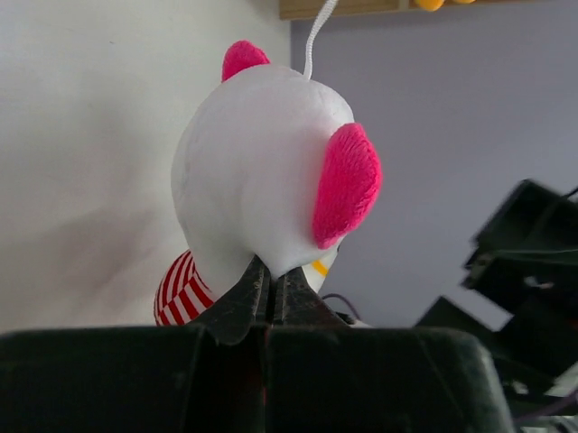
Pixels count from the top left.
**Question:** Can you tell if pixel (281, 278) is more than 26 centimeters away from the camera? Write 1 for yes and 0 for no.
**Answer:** 0

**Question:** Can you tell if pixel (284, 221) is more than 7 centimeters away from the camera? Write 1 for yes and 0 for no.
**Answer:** 1

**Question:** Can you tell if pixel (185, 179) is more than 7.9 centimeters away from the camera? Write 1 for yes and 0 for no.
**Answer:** 1

